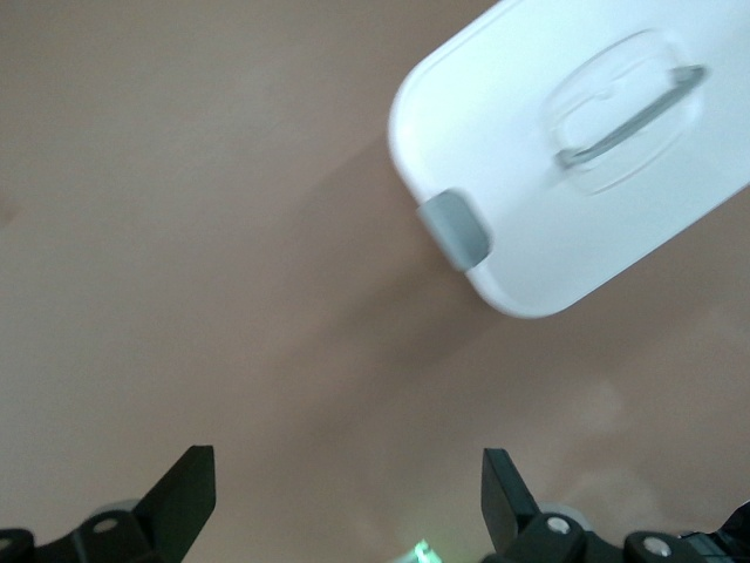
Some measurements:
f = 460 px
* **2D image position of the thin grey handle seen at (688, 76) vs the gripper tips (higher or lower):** higher
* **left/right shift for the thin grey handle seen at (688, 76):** 25.4 cm right
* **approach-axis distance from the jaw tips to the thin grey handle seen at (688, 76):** 21.0 cm
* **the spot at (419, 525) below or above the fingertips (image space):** below
